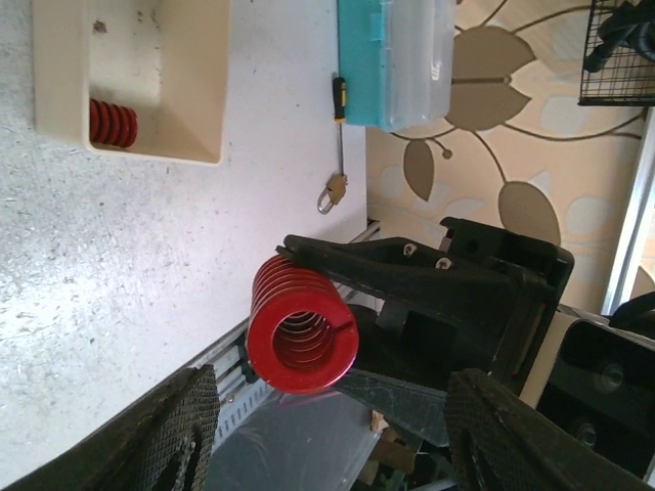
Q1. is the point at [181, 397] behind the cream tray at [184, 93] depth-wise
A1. No.

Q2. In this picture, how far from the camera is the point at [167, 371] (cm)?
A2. 39.2 cm.

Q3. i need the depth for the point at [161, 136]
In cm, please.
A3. 33.6 cm.

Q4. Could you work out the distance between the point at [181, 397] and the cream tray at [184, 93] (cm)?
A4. 30.3 cm.

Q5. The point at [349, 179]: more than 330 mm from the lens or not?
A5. Yes.

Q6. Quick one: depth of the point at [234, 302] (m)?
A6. 0.464 m.

